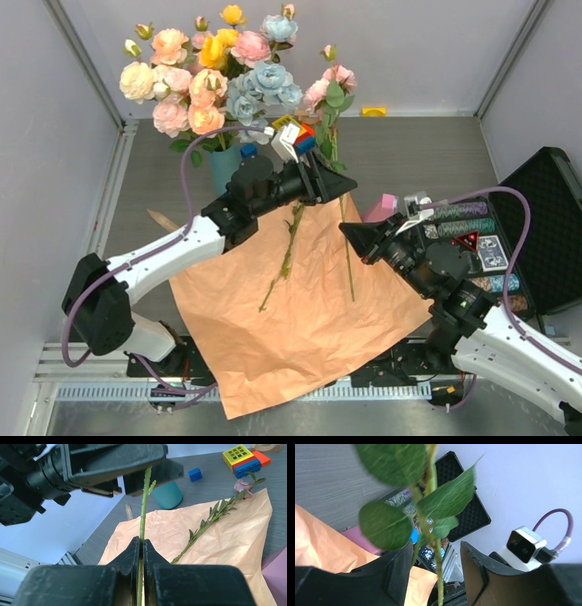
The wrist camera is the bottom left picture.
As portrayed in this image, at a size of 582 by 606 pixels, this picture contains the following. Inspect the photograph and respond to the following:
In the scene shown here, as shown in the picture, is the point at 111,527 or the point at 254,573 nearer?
the point at 254,573

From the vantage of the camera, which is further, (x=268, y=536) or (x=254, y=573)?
(x=268, y=536)

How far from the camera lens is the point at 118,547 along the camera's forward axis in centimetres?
57.7

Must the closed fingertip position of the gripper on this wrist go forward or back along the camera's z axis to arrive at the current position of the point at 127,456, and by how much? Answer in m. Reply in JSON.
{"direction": "back", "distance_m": 0.033}

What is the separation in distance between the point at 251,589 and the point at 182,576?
25.9 cm

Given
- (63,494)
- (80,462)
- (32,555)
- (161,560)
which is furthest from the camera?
(32,555)

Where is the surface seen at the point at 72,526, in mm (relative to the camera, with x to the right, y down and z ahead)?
(-375, 5, 766)

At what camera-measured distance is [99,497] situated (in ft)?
2.680

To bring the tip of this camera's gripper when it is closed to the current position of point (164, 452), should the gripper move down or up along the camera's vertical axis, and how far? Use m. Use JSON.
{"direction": "up", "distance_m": 0.070}

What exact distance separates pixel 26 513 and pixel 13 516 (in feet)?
0.076

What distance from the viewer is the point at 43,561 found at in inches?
28.43

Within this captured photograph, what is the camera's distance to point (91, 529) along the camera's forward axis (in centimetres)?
79.1

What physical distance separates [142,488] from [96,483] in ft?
0.190

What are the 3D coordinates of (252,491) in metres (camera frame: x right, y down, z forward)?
(0.309, -0.097, 0.413)

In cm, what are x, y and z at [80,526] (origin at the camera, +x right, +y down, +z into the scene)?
(-34.7, 0.7, 79.2)

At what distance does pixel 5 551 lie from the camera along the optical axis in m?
0.373

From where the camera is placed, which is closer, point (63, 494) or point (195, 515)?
point (63, 494)

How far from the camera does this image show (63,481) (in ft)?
0.593

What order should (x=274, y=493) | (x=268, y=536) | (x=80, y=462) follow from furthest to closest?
(x=274, y=493)
(x=268, y=536)
(x=80, y=462)

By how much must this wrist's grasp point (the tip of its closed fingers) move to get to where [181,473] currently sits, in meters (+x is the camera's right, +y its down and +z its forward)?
(0.042, -0.072, 0.005)

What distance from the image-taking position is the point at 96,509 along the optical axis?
2.693 feet

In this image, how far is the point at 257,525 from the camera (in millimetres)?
322

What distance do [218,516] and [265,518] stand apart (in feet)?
0.335

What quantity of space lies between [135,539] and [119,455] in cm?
7.4

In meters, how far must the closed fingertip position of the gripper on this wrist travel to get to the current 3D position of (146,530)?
0.380

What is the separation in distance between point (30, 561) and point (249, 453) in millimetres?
737

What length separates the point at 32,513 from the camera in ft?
0.718
